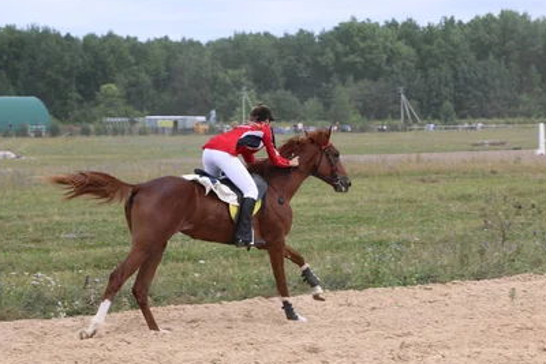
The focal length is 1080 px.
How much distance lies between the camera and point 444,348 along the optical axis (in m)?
9.71

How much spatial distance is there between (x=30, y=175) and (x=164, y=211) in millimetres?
24734

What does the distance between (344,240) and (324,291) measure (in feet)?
17.9

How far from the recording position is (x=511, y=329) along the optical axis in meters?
10.6

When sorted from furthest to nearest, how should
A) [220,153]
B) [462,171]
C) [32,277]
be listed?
[462,171] > [32,277] > [220,153]

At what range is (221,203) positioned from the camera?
11.4m

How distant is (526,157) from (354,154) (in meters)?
9.83

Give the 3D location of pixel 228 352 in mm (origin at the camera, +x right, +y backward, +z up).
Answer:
(-405, -9812, -1557)

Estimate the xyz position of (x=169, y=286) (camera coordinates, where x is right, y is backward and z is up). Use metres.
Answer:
(-1.30, -13.55, -1.32)

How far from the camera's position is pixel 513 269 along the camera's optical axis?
48.4 feet

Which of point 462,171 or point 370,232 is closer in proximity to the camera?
point 370,232

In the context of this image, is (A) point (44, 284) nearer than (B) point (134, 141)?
Yes

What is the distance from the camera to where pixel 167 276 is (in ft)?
48.6

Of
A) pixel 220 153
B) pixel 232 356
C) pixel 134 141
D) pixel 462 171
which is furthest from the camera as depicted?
pixel 134 141

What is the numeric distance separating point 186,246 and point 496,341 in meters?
9.60

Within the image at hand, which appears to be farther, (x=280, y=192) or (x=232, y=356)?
(x=280, y=192)

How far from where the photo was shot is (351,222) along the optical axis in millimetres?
21987

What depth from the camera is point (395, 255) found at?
15457 mm

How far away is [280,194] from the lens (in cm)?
1198

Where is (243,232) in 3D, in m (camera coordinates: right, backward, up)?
(-0.31, -11.43, -0.54)

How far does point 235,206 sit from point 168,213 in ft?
2.80

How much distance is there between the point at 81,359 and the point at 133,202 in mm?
1987

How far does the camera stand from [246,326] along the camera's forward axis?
36.9 ft
